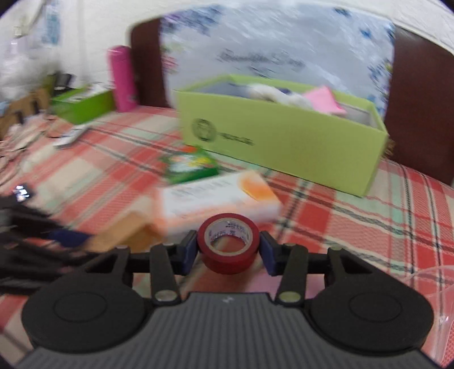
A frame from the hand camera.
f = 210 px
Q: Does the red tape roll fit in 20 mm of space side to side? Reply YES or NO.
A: NO
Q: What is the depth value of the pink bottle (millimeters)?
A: 498 mm
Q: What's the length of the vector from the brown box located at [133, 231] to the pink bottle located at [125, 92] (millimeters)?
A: 488 mm
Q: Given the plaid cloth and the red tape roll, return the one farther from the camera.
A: the plaid cloth
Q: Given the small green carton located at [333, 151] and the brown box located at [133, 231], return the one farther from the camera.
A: the small green carton
